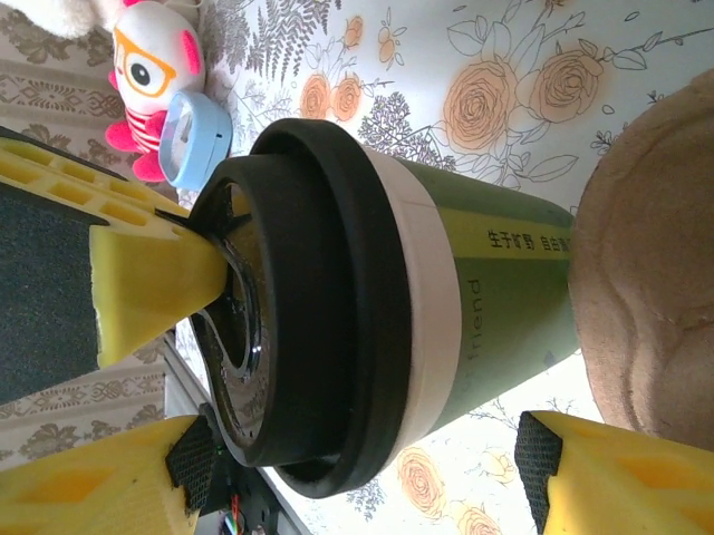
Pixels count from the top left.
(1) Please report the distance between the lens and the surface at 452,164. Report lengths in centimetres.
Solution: 21.0 centimeters
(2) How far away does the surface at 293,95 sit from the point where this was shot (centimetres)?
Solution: 33.2 centimeters
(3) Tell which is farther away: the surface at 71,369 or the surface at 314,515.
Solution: the surface at 314,515
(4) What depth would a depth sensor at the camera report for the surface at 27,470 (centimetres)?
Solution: 6.7 centimeters
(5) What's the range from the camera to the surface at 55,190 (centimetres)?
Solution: 9.9 centimeters
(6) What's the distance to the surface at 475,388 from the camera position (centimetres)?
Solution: 10.4 centimeters
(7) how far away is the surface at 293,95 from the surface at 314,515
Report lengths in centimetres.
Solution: 32.1 centimeters
